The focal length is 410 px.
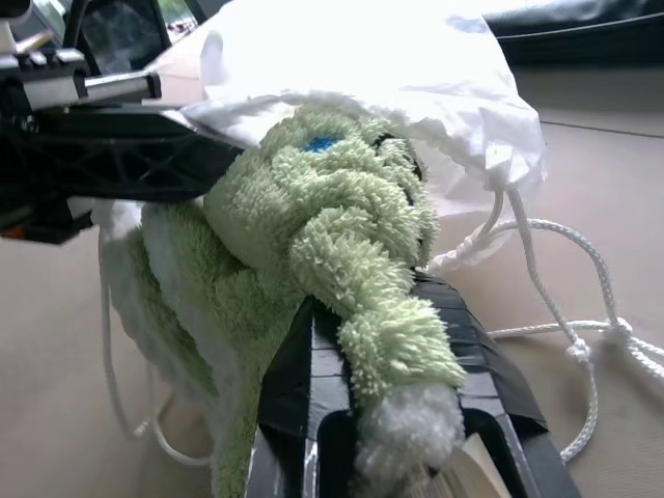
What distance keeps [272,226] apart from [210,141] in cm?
4.2

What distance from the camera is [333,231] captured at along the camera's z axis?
0.072m

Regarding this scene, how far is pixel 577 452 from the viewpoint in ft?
0.414

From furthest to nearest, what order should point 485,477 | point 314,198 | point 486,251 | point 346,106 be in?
1. point 486,251
2. point 346,106
3. point 314,198
4. point 485,477

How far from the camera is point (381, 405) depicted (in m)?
0.057

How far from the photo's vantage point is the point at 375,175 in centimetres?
8.2

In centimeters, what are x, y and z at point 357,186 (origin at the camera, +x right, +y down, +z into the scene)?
(0.6, -1.1, 7.6)

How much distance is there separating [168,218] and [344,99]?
5.8cm

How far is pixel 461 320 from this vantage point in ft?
0.216

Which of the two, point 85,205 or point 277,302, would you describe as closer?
point 277,302

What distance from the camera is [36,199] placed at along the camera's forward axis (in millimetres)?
126

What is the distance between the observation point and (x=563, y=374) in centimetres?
14.2

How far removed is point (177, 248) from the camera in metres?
0.112

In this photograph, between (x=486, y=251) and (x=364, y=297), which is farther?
(x=486, y=251)

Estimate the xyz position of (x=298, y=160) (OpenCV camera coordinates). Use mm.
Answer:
(-5, -18, 87)

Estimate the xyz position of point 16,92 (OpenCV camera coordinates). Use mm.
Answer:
(-85, -43, 113)

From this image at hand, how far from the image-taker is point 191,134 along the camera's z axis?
0.110 metres

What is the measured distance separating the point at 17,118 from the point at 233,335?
86 mm

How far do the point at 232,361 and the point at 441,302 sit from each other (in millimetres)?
60

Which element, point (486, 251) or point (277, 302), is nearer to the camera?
point (277, 302)

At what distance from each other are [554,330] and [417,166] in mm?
100

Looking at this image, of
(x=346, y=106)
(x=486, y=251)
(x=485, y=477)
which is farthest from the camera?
(x=486, y=251)

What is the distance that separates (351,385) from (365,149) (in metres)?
0.047
